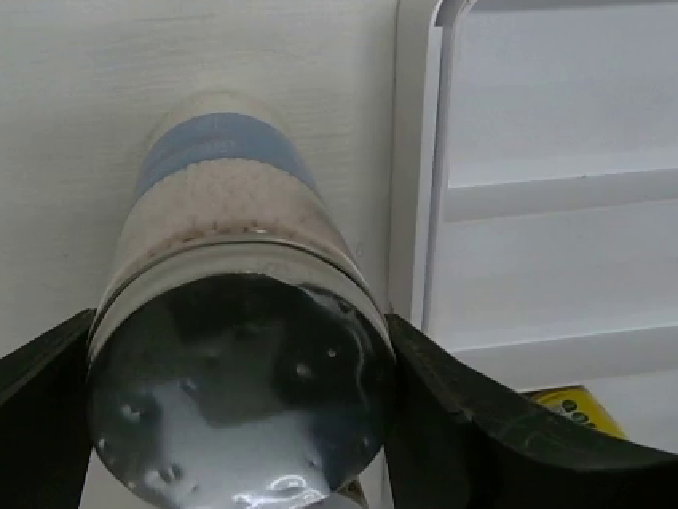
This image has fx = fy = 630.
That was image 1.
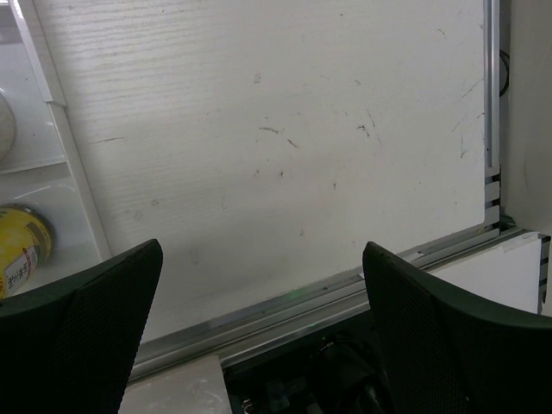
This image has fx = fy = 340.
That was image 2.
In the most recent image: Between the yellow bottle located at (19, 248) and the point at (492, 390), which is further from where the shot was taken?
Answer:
the yellow bottle located at (19, 248)
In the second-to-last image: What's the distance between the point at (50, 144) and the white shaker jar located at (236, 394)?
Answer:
about 16.0 cm
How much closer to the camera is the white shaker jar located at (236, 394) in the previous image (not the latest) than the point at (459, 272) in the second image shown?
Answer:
25.8 cm
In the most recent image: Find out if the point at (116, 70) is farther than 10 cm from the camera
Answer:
yep
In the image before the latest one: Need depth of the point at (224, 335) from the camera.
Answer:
about 10.7 cm
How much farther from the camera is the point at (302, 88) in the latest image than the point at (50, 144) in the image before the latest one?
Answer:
4.3 cm
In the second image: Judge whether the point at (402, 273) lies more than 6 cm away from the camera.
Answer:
yep
